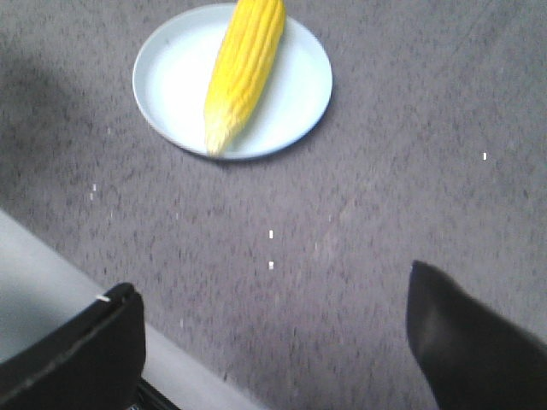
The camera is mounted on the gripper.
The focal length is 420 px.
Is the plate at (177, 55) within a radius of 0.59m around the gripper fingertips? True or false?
True
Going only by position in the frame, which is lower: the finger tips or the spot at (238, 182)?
The finger tips
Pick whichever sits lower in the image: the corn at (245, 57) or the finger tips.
The finger tips
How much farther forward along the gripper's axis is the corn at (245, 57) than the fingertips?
Approximately 28.5cm
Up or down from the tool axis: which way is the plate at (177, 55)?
Up
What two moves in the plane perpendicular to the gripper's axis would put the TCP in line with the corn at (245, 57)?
Left by 2.7cm, then up by 5.4cm
